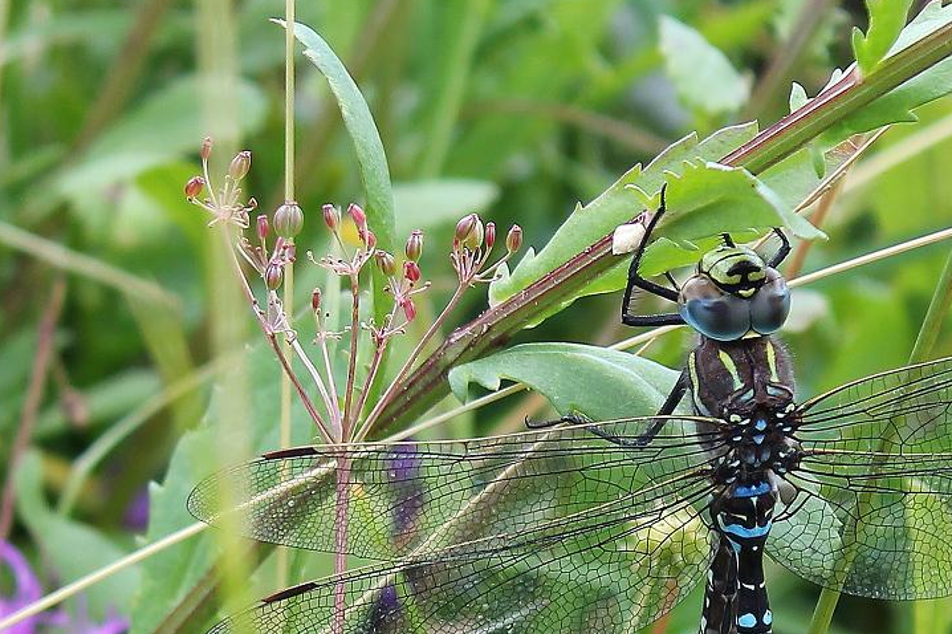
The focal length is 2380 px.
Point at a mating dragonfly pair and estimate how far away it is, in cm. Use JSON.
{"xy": [720, 517], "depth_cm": 22.1}
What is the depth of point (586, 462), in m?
0.211
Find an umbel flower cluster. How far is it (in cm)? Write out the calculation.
Pixel: (353, 287)
Edge pixels: (184, 192), (432, 345)
Span in the image = sqrt((432 - 184)^2 + (345 - 192)^2) = 291 px
Real span: about 2.3 cm
Distance = focal length * real span / span in the image = 2380 * 2.3 / 291 = 18.8 cm
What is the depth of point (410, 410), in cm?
19.8
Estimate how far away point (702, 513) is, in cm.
22.2
